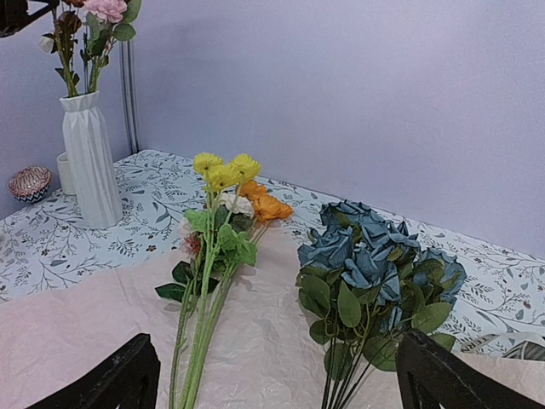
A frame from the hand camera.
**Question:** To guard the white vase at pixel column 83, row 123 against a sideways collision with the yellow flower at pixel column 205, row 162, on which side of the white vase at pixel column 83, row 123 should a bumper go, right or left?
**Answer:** Right

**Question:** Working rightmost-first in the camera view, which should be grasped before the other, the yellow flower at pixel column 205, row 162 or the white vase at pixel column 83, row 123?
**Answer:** The yellow flower

